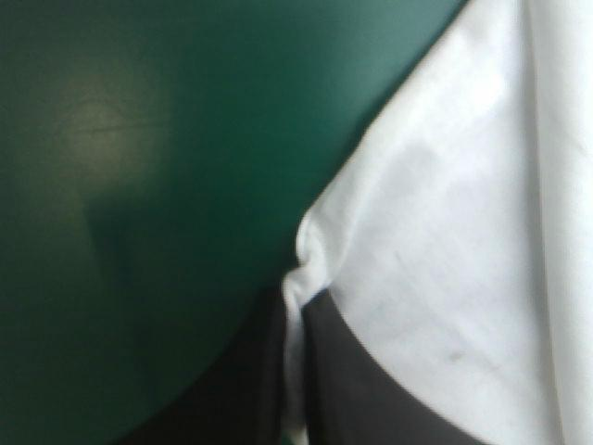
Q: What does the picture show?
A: A blurry close-up shows white fabric, bunched to a narrow fold near the bottom, against a dark green surface.
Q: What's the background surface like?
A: Dark green and smooth
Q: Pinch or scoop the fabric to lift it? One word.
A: Pinch
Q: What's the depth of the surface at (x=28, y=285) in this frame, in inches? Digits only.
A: 4.5
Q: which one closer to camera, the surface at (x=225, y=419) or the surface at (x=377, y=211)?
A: surface at (x=225, y=419)
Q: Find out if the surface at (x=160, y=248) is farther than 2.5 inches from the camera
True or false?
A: True
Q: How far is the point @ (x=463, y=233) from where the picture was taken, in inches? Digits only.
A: 4.3
